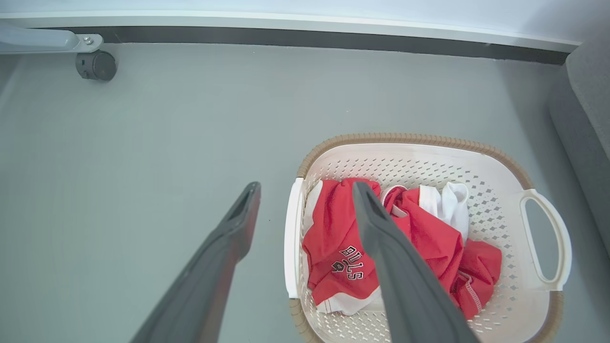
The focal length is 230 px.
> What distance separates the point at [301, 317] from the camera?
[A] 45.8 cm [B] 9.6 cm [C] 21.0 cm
[C]
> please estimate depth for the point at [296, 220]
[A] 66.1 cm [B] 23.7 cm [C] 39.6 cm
[B]
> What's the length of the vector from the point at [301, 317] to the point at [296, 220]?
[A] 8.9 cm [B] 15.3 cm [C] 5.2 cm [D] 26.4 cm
[A]
